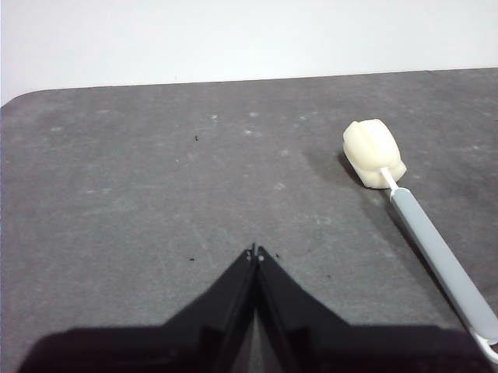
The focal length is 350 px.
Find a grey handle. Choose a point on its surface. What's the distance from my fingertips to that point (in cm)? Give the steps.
Where the fingertips would meet: pixel (254, 258), depth ≈ 13.3 cm
Grey handle: pixel (472, 307), depth ≈ 24.0 cm
Forward = object depth − fingertip depth = 24.0 − 13.3 = 10.7 cm
Right of the fingertips ≈ 14.8 cm
Down from the fingertips ≈ 5.5 cm
Distance = √(forward² + right² + down²) = √(10.7² + 14.8² + 5.5²) = 19.1 cm
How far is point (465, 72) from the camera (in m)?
0.759
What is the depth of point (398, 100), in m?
0.615
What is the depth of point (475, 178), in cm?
40.2
